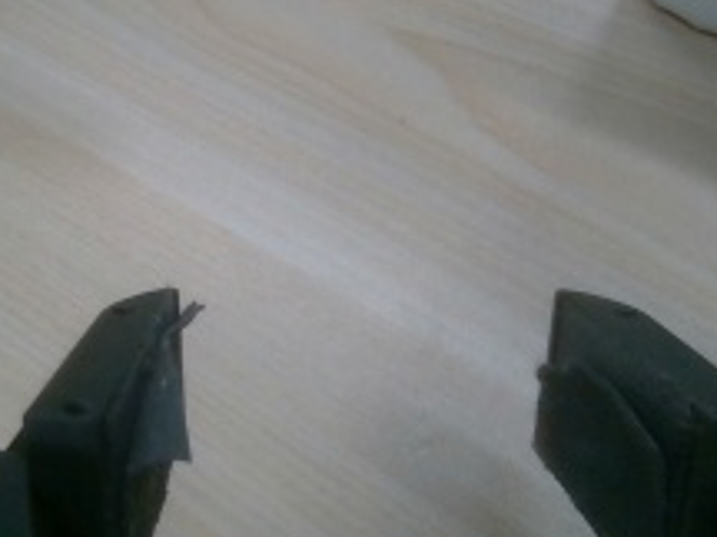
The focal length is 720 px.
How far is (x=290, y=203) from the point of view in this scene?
6.67 inches

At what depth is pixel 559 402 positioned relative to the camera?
0.095m

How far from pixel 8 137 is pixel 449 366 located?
12.9cm

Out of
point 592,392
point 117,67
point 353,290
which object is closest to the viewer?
point 592,392

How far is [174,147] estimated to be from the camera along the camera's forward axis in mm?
179

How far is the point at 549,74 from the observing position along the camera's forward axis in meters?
0.180

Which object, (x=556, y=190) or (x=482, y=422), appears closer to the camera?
(x=482, y=422)

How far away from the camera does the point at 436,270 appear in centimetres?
15.9

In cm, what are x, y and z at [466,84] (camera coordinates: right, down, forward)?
(2.6, -4.5, 18.1)

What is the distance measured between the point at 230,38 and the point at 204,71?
0.012 meters

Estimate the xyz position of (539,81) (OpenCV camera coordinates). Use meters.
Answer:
(0.043, -0.045, 0.180)

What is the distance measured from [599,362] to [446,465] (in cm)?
6.0

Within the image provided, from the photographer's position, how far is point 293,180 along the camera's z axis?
6.78 inches

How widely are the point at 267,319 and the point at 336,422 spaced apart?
2.8 centimetres

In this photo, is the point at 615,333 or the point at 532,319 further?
the point at 532,319

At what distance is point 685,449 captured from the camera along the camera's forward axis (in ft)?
0.236

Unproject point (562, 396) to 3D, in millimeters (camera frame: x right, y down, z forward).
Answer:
(26, 16, 94)

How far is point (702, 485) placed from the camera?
7.2 centimetres

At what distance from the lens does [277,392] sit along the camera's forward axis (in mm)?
149

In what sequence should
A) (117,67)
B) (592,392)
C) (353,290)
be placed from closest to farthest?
(592,392) → (353,290) → (117,67)

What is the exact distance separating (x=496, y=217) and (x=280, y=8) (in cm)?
8.5

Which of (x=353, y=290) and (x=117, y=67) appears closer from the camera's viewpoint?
(x=353, y=290)

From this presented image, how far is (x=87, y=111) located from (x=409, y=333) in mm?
104
